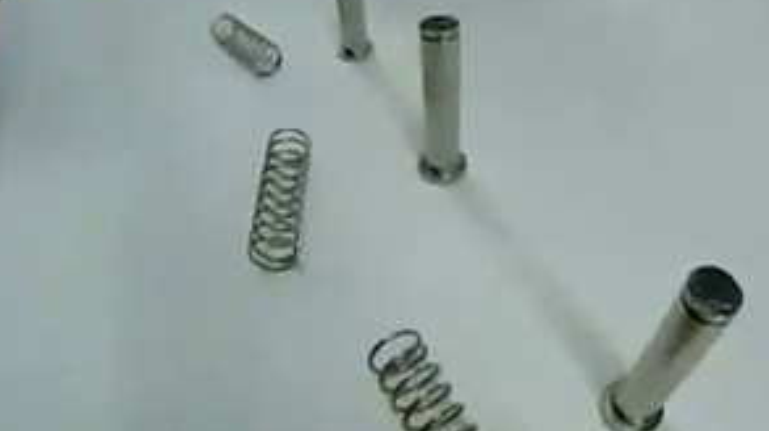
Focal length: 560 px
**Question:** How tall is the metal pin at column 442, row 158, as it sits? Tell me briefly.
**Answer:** It's 58 millimeters tall.

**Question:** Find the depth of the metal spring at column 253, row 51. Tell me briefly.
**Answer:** Close to 234 millimeters.

